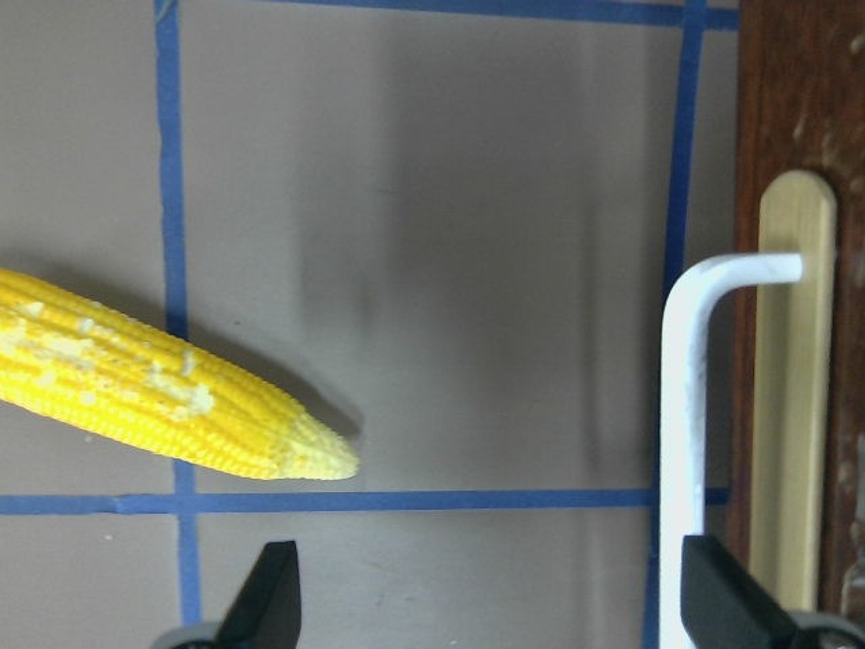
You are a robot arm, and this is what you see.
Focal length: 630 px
Seen from the wrist camera, the corn near (x=85, y=365) is offset from the fingertips by 15.3 centimeters to the left.
The camera's distance to the corn near (x=85, y=365) comes out to 25.1 centimeters.
